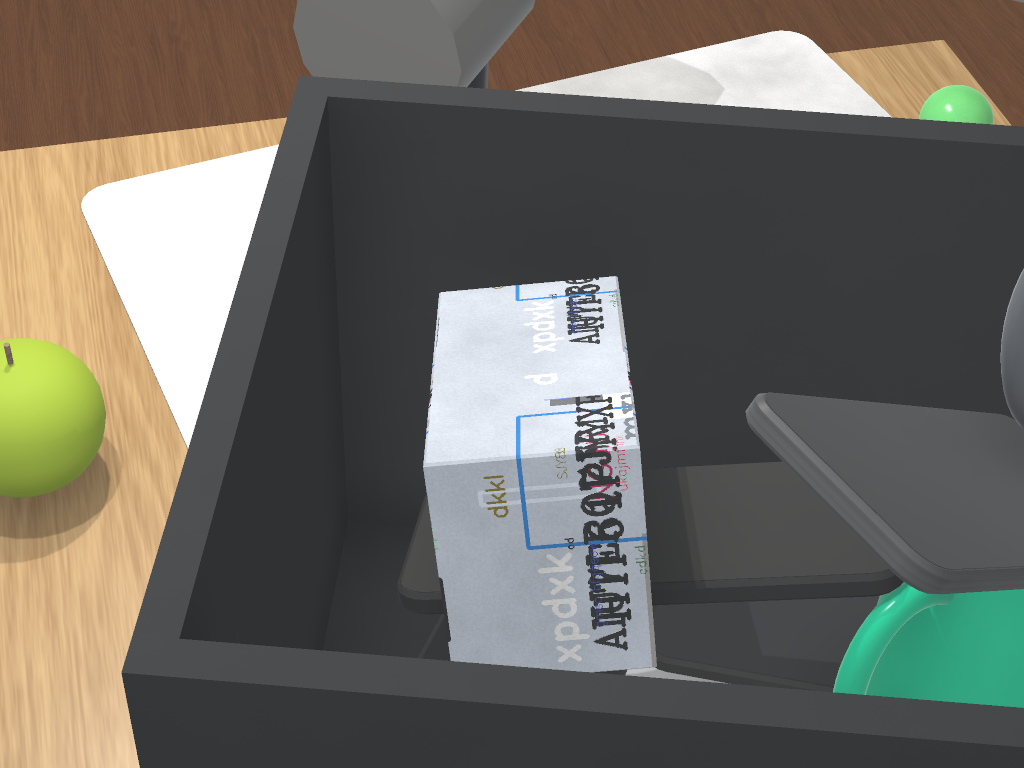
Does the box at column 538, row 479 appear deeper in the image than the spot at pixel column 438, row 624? no
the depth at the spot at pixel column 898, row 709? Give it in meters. roughly 0.422m
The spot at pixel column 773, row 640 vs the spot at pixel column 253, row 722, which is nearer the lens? the spot at pixel column 253, row 722
